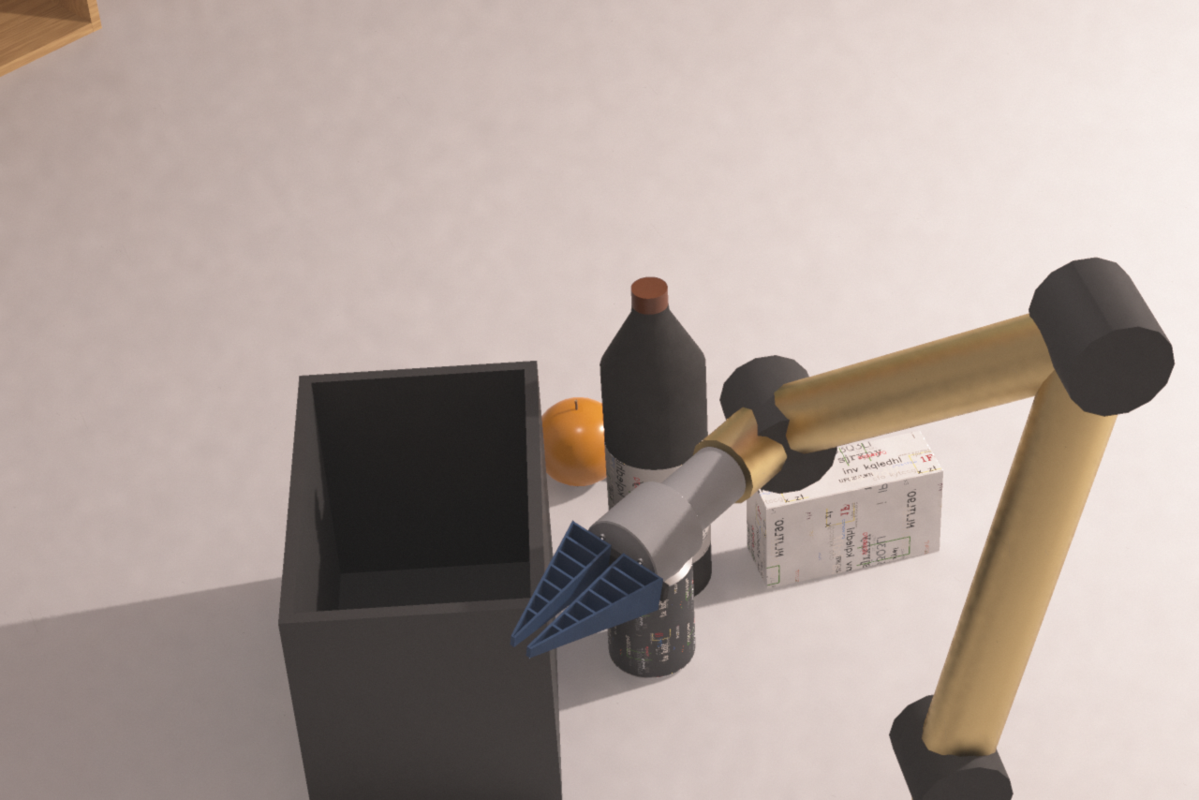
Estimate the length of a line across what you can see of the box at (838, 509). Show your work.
Physical size: about 17.3 cm
Edge pixels: (746, 530), (941, 487)
Size in the image = sqrt((941 - 746)^2 + (530 - 487)^2) = 200 px
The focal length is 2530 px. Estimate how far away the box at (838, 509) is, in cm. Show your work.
Distance from the camera = focal length * physical size / size in the image = 2530 * 17.3 / 200 = 218.8 cm
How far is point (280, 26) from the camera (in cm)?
300.6
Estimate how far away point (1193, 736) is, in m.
2.048
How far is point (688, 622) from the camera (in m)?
2.108
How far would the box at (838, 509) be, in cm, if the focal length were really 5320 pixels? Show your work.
Distance from the camera = focal length * physical size / size in the image = 5320 * 17.3 / 200 = 460.2 cm
